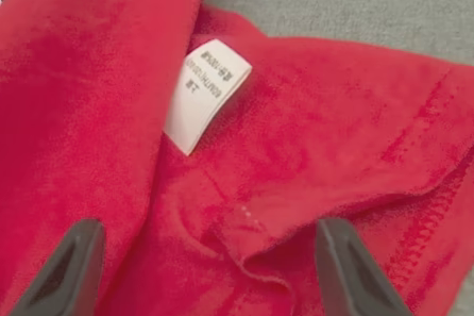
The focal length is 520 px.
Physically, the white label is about 3 centimetres in length.
